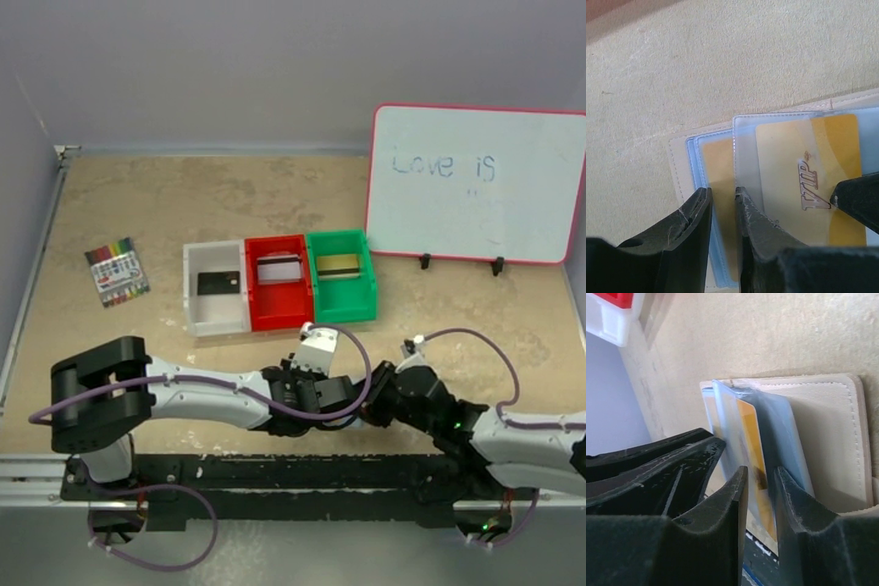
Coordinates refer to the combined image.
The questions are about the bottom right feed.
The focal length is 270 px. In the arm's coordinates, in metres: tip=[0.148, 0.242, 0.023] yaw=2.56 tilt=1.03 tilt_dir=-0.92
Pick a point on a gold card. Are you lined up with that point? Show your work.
Gold card: at (749, 427)
Spot straight below the gripper: (760, 470)
Gap right in the image ≈ -0.009 m
Gap up in the image ≈ 0.024 m
Image right, in the arm's axes = (cos(yaw), sin(yaw)) = (cos(2.56), sin(2.56)) = (-0.836, 0.549)
Image up, in the arm's axes = (-sin(yaw), cos(yaw)) = (-0.549, -0.836)
Move = gap right · image right + gap up · image up = -0.009 · (-0.836, 0.549) + 0.024 · (-0.549, -0.836) = (-0.006, -0.025) m
Goal = tip + move = (0.148, 0.242) + (-0.006, -0.025) = (0.142, 0.217) m
Length of the move = √((-0.006)² + (-0.025)²) = 0.026 m
Lined up (within 0.02 m)? 0.026 ≥ 0.02, so no
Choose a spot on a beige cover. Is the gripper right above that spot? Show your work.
Beige cover: at (829, 427)
Spot straight below the gripper: (760, 470)
Gap right in the image ≈ 0.033 m
Gap up in the image ≈ 0.041 m
Image right, in the arm's axes = (cos(yaw), sin(yaw)) = (cos(2.56), sin(2.56)) = (-0.836, 0.549)
Image up, in the arm's axes = (-sin(yaw), cos(yaw)) = (-0.549, -0.836)
Move = gap right · image right + gap up · image up = 0.033 · (-0.836, 0.549) + 0.041 · (-0.549, -0.836) = (-0.050, -0.016) m
Goal = tip + move = (0.148, 0.242) + (-0.050, -0.016) = (0.098, 0.226) m
Length of the move = √((-0.050)² + (-0.016)²) = 0.052 m
Lined up (within 0.02 m)? 0.052 ≥ 0.02, so no
